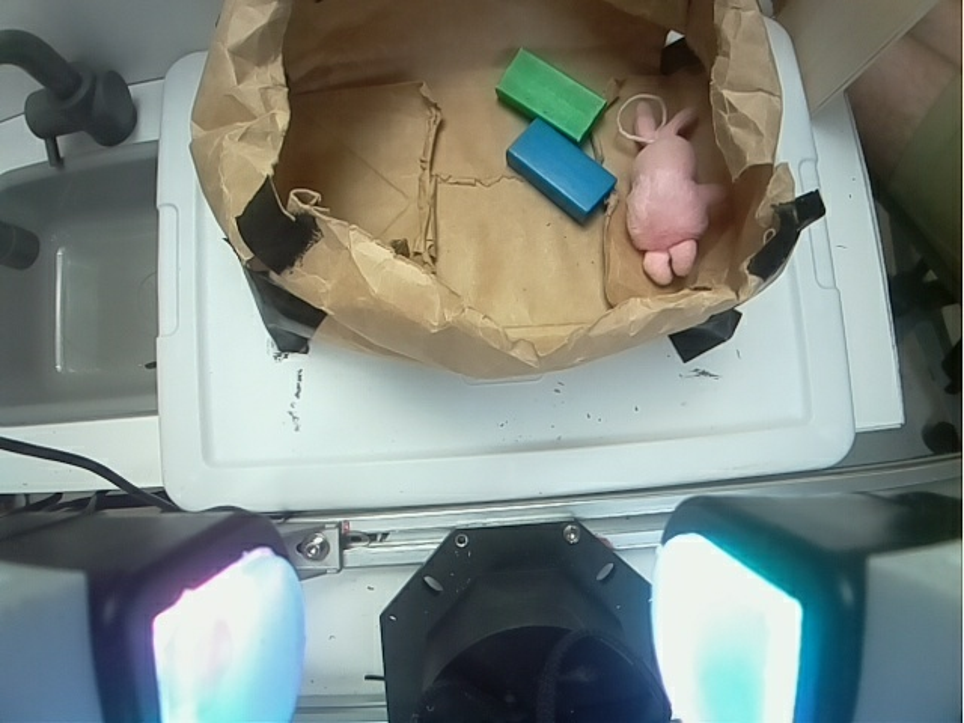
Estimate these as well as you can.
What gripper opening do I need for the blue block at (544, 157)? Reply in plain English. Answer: The span of the blue block at (544, 157) from edge to edge is 1.3 inches.
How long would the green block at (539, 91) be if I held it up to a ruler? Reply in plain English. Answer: At full length, the green block at (539, 91) measures close to 2.4 inches.
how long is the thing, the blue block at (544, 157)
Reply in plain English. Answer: The estimate for the length of the blue block at (544, 157) is 2.4 inches.
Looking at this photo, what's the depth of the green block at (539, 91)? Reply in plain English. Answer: The green block at (539, 91) has a depth from the camera of 11.4 inches.
